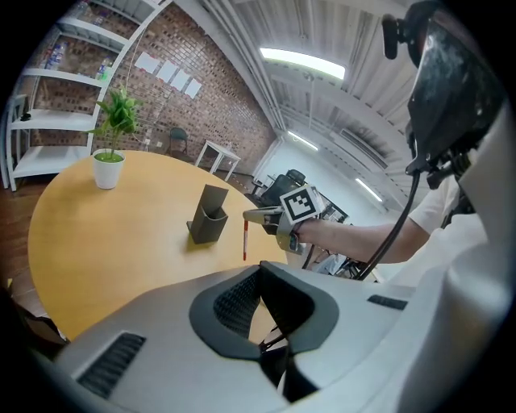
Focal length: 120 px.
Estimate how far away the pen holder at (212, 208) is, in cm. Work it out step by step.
Actual size ≈ 17.2 cm
Edge pixels: (197, 243), (221, 189)
Size in pixels = √((221 - 197)² + (243 - 189)²) = 59 px
Distance from the camera = focal length × actual size / size in pixels = 120 × 17.2 / 59 = 35.0 cm
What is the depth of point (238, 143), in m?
3.46
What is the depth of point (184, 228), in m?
0.33
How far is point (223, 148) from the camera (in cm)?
280.9
